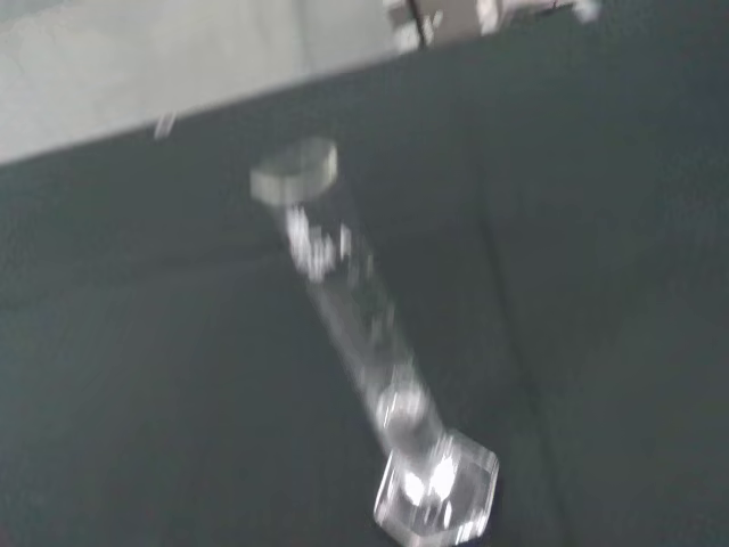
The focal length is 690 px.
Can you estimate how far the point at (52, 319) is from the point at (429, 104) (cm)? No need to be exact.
around 40 centimeters
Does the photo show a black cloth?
yes
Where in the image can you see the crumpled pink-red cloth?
can't see any crumpled pink-red cloth
